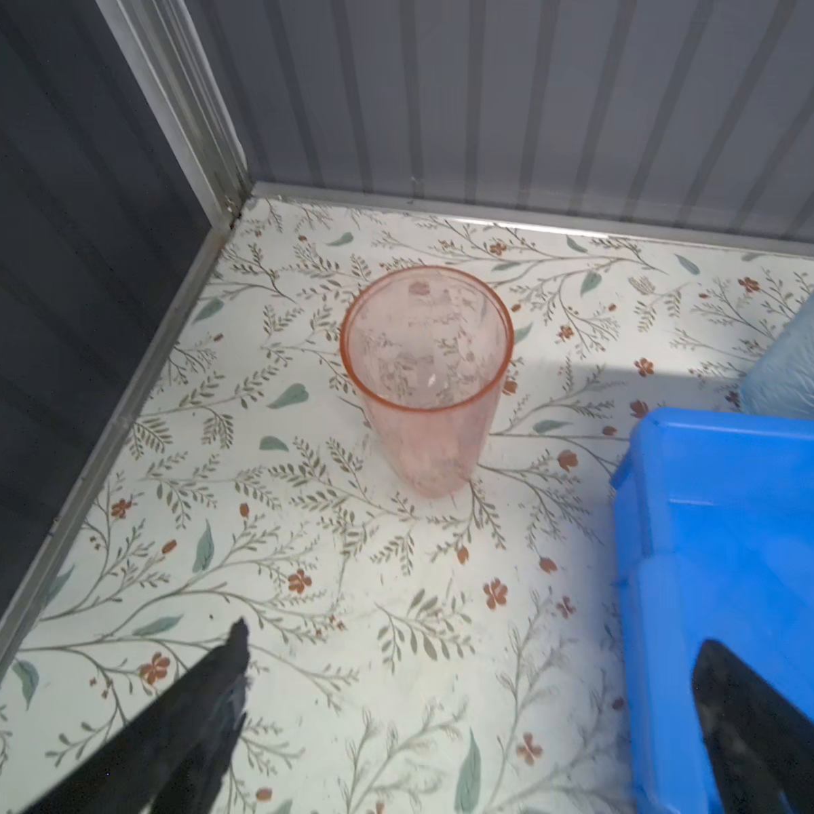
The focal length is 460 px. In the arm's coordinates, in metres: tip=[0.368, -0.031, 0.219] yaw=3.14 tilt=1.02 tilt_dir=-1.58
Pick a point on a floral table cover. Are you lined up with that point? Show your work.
Floral table cover: at (438, 690)
Where the gripper would land if lowered straight down: (454, 698)
Error right in the image ≈ -0.010 m
Error up in the image ≈ 0.003 m
Image right, in the arm's axes = (cos(yaw), sin(yaw)) = (cos(3.14), sin(3.14)) = (-1.000, 0.002)
Image up, in the arm's axes = (-sin(yaw), cos(yaw)) = (-0.002, -1.000)
Move = error right × image right + error up × image up = -0.010 × (-1.000, 0.002) + 0.003 × (-0.002, -1.000) = (0.010, -0.003) m
Goal = tip + move = (0.368, -0.031) + (0.010, -0.003) = (0.378, -0.034) m
Length of the move = √(0.010² + (-0.003)²) = 0.010 m
Lined up (within 0.02 m)? 0.010 < 0.02, so yes
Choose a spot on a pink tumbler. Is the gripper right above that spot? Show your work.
Pink tumbler: at (424, 419)
Where the gripper would land if lowered straight down: (454, 698)
Error right in the image ≈ -0.014 m
Error up in the image ≈ 0.101 m
Image right, in the arm's axes = (cos(yaw), sin(yaw)) = (cos(3.14), sin(3.14)) = (-1.000, 0.002)
Image up, in the arm's axes = (-sin(yaw), cos(yaw)) = (-0.002, -1.000)
Move = error right × image right + error up × image up = -0.014 × (-1.000, 0.002) + 0.101 × (-0.002, -1.000) = (0.014, -0.101) m
Goal = tip + move = (0.368, -0.031) + (0.014, -0.101) = (0.382, -0.132) m
Length of the move = √(0.014² + (-0.101)²) = 0.102 m
Lined up (within 0.02 m)? 0.102 ≥ 0.02, so no
